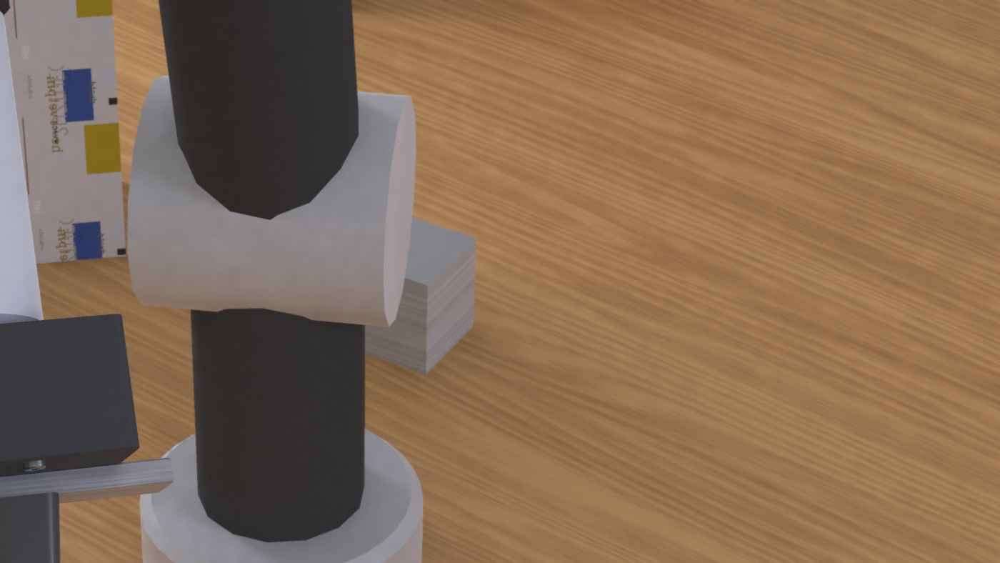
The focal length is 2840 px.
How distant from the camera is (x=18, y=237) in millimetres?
636

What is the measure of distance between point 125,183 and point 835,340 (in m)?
0.308

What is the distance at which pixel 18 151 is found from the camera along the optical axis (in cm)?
64.7

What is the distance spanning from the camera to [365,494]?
97.4cm

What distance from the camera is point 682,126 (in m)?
1.251

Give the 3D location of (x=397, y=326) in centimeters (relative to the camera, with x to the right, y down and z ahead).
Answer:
(-3.9, 1.7, 108.7)

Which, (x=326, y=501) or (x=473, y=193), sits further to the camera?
(x=473, y=193)

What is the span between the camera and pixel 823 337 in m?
1.120

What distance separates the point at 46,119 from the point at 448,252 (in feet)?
0.549

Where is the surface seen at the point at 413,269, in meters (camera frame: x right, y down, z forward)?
(-0.033, -0.004, 1.077)

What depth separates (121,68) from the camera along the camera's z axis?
4.196ft

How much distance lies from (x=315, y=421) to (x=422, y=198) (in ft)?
0.923

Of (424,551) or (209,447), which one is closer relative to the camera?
(209,447)

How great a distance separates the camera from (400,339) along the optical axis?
42.89 inches

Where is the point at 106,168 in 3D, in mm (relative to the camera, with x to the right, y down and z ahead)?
(-156, -45, 1127)

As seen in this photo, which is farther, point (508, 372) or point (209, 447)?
point (508, 372)

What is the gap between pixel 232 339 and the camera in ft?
2.980

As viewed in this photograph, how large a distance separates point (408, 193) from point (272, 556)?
0.130 m

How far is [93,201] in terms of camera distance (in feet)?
3.722

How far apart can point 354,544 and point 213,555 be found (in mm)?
47

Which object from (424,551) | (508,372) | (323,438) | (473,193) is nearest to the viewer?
(323,438)

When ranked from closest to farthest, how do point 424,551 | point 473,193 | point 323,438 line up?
1. point 323,438
2. point 424,551
3. point 473,193

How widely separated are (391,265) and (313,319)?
3.2cm
